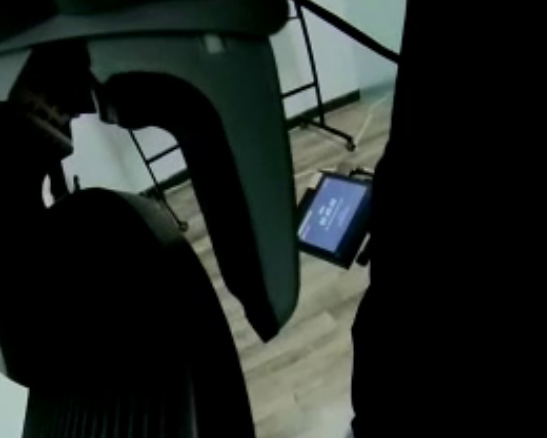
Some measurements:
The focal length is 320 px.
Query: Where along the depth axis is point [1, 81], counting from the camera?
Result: Maybe 7.7 centimetres.
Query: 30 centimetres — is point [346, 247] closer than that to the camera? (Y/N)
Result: N
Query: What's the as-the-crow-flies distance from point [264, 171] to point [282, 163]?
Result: Approximately 0.7 centimetres.
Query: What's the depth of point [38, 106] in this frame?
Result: Depth: 9.6 centimetres.
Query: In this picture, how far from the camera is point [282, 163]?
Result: Its depth is about 10.8 centimetres.
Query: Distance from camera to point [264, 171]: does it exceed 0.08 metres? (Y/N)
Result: Y
